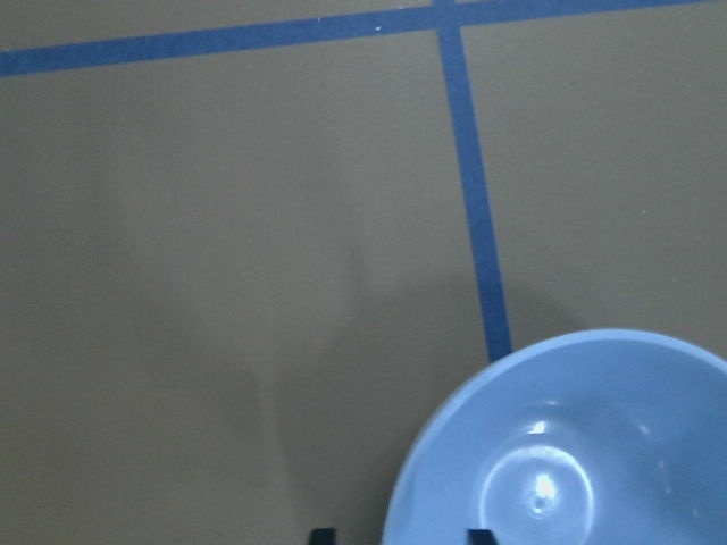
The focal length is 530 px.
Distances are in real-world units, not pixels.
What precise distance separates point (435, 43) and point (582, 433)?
0.172 m

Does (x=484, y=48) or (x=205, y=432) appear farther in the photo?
(x=484, y=48)

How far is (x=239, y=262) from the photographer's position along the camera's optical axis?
214 mm

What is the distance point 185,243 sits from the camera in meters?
0.212

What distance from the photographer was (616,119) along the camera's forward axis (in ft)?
0.763

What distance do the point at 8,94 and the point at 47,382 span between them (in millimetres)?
116

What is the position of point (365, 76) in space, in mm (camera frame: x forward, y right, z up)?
(224, 1, 84)

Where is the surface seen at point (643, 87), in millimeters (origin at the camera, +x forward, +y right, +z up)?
(235, 125, 84)

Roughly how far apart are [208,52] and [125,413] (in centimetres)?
15.0

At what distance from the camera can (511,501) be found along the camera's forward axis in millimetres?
205

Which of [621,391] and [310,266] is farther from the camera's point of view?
[310,266]

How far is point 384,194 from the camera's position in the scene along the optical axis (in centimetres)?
22.1

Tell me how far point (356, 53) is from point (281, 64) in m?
0.032

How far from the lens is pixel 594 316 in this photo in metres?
0.225

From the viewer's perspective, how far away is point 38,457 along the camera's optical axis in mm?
201

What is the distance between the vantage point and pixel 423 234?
0.726ft

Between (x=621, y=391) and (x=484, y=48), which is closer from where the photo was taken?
(x=621, y=391)

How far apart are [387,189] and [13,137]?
15.2 centimetres

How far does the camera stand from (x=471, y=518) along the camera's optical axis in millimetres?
200

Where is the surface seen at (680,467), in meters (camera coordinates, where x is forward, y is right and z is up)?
(0.193, 0.117, -0.071)

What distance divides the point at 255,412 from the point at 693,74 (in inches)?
9.58
